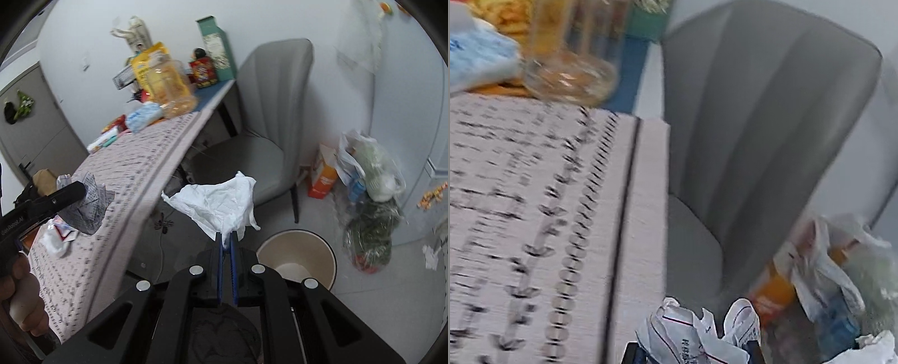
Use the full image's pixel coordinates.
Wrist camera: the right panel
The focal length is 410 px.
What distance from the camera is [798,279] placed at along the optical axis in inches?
40.07

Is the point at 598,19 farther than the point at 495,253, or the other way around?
the point at 598,19

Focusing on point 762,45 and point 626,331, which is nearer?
point 626,331

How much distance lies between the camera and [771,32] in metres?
0.741

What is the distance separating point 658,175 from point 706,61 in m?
0.492

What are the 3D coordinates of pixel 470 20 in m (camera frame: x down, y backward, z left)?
(-0.209, -0.441, 0.249)

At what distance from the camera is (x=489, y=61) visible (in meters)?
0.458

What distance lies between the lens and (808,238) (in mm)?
1065

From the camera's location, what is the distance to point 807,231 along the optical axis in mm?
1122

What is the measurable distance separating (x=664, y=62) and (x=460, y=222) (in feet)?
2.085

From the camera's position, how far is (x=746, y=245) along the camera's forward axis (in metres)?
0.667

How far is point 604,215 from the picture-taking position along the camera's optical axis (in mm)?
320

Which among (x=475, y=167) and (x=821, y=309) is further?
(x=821, y=309)

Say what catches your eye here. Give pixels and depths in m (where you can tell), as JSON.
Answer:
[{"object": "tissue box", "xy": [460, 61], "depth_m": 0.426}, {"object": "clear jar", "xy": [581, 24]}]

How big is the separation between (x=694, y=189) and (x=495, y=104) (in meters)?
0.505

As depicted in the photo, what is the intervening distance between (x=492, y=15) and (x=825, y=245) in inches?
35.61

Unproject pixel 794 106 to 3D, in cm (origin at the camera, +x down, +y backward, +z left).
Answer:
(-13.1, -65.6, -19.7)

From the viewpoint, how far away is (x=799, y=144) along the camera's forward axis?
1.963ft
